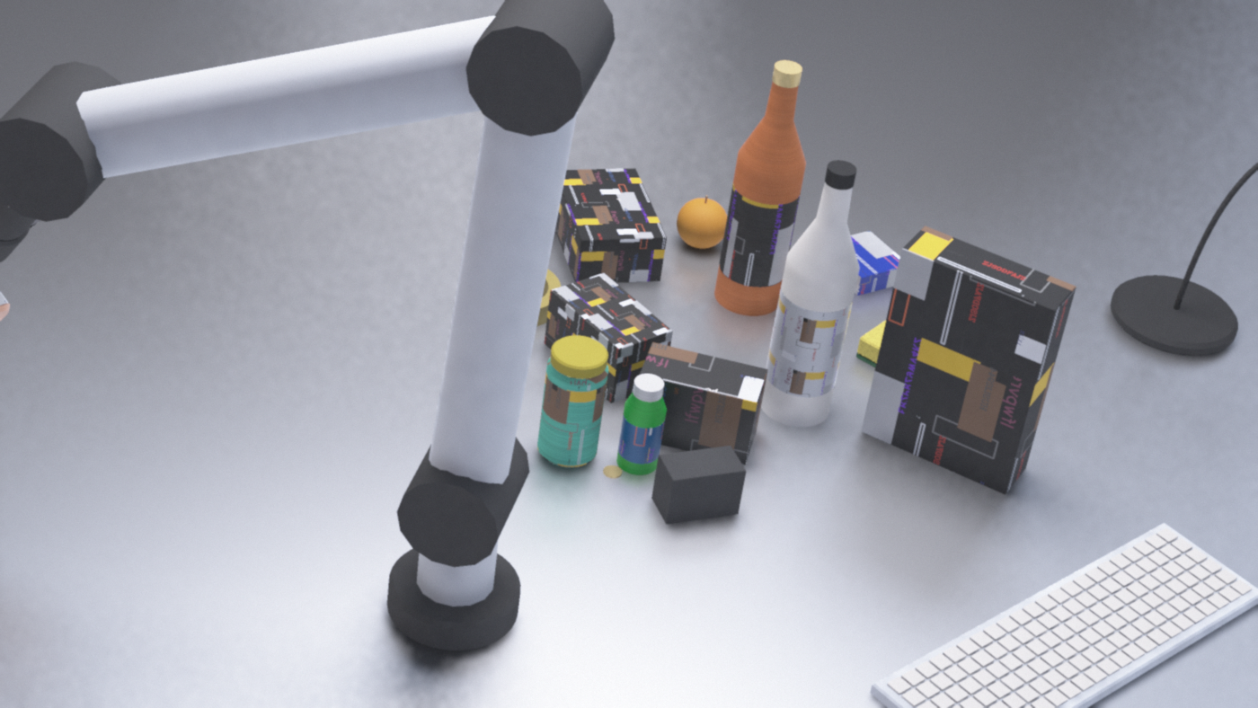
the jar at pixel (x=572, y=402) depth from viewpoint ... 2.33 m.
the box at pixel (x=608, y=326) to the spot at pixel (x=1000, y=616) dist ... 0.52 m.
measured depth of the spot at pixel (x=664, y=640) ... 2.19 m.
line length the block at pixel (x=698, y=484) to the jar at pixel (x=572, y=402) ... 0.15 m.
camera range to the bottle at pixel (x=763, y=204) ... 2.57 m.
the block at pixel (x=698, y=484) depth value ... 2.32 m.
the box at pixel (x=608, y=326) distance to camera ... 2.48 m.
